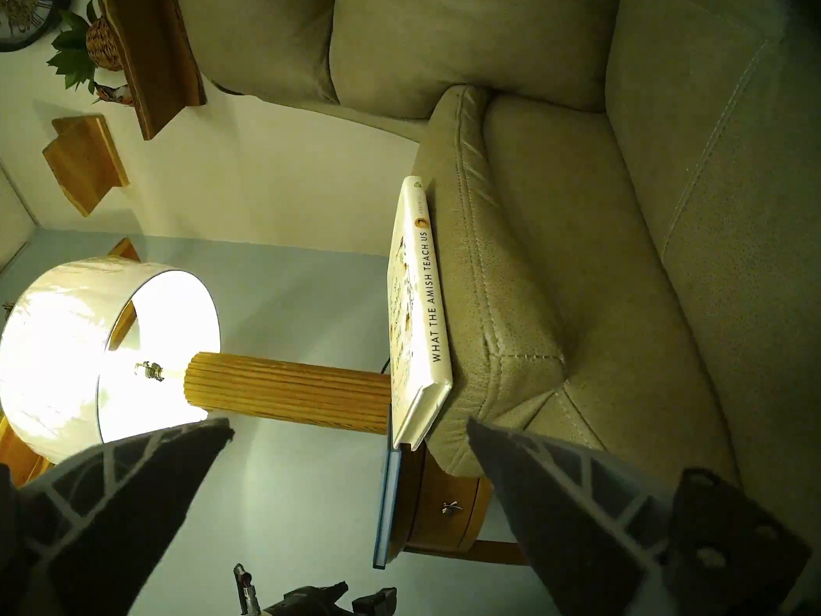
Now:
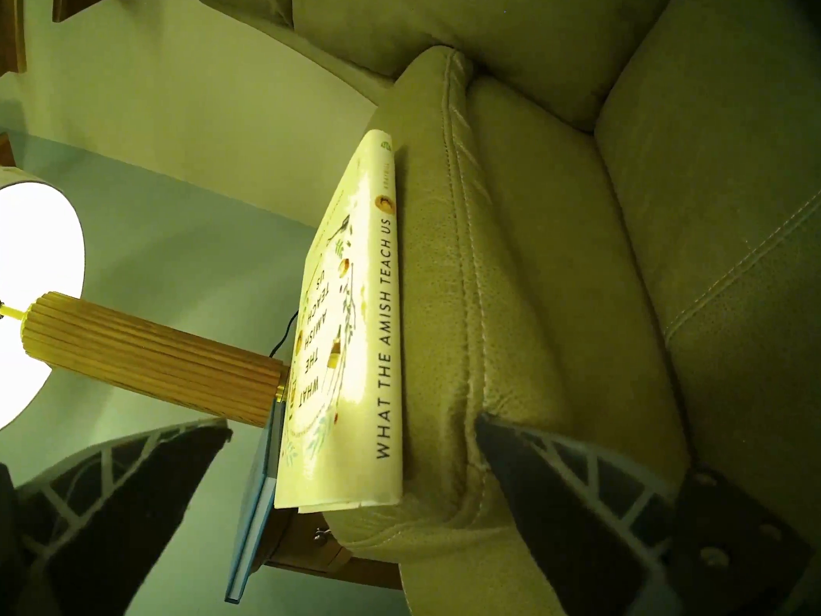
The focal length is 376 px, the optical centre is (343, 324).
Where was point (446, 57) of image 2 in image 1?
[458, 96]
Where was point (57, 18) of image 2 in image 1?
[147, 137]
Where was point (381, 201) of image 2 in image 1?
[418, 222]
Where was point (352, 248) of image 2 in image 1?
[407, 256]
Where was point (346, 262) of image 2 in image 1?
[405, 265]
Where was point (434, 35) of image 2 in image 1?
[447, 80]
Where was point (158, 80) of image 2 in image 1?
[242, 168]
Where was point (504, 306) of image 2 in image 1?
[497, 264]
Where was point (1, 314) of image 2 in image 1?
[162, 377]
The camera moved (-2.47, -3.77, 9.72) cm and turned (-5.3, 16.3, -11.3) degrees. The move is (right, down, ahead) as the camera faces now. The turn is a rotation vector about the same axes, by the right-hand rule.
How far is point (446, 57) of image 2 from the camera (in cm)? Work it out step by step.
Match in image 1: (458, 96)
Lens distortion: too large to triangulate
Depth by eye ~ 32.2 cm
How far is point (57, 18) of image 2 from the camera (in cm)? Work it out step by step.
Match in image 1: (147, 137)
Lens distortion: too large to triangulate
Depth by eye ~ 66.1 cm
